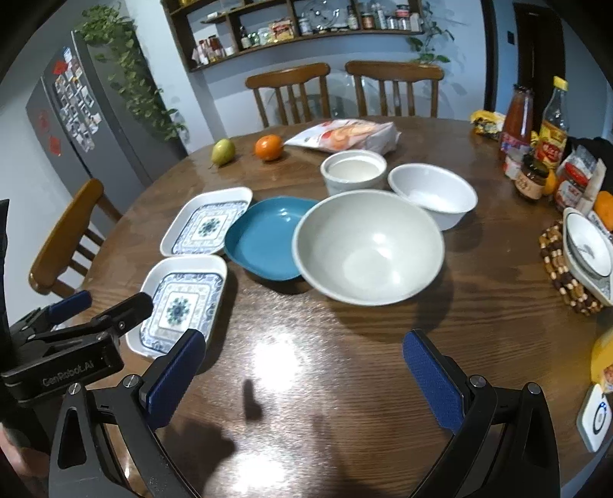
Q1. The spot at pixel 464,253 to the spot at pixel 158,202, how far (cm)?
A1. About 62.9 centimetres, straight-line.

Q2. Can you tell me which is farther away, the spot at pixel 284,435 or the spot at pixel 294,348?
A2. The spot at pixel 294,348 lies farther out.

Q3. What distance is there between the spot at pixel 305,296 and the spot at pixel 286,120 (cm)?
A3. Looks like 119.7 centimetres.

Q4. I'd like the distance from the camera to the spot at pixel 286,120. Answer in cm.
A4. I'd estimate 112.8 centimetres.

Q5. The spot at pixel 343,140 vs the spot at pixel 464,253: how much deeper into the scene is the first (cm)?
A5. My estimate is 13.5 centimetres.

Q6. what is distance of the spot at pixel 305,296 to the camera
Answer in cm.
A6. Roughly 25.6 centimetres.

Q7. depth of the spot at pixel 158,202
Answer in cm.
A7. The spot at pixel 158,202 sits about 49.3 centimetres away.

